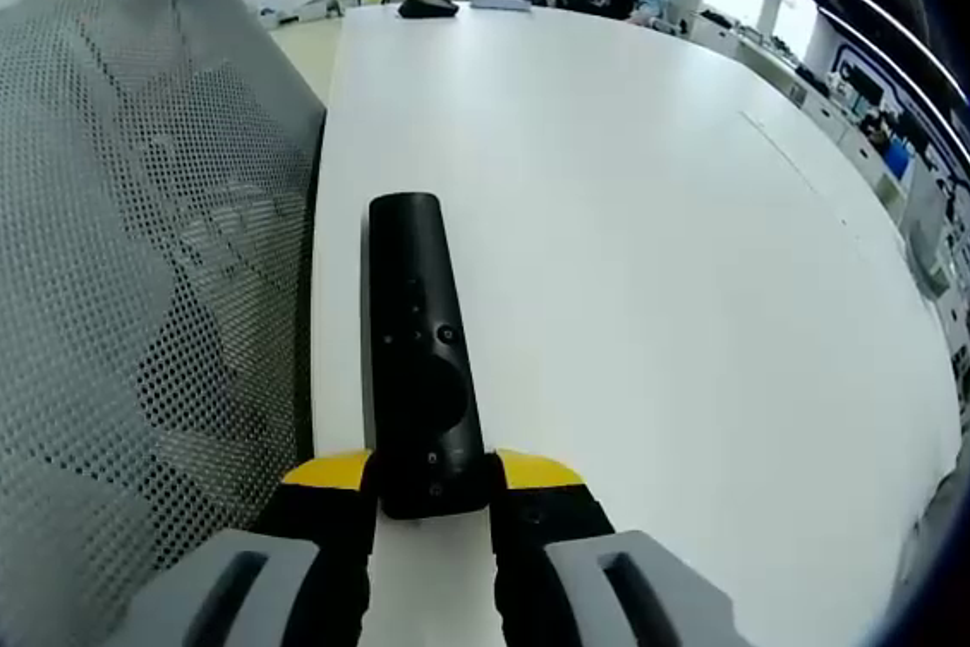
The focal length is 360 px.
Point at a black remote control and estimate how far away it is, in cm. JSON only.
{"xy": [430, 453], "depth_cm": 11.1}
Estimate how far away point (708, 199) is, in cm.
21.2
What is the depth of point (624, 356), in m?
0.145
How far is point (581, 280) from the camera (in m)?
0.169
